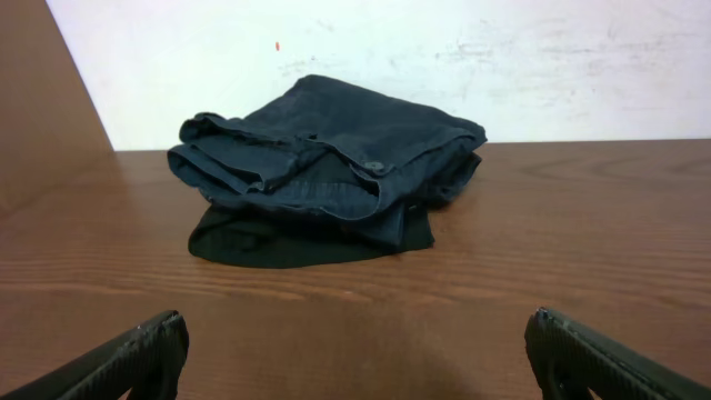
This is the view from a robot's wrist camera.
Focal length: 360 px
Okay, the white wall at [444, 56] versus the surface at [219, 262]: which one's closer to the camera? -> the surface at [219, 262]
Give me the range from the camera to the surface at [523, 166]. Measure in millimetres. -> 522mm
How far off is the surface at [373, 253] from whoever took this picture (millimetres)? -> 372mm
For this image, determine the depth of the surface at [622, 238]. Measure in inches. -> 14.7in
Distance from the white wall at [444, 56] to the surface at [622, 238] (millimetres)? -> 338mm
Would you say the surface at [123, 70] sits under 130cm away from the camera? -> yes
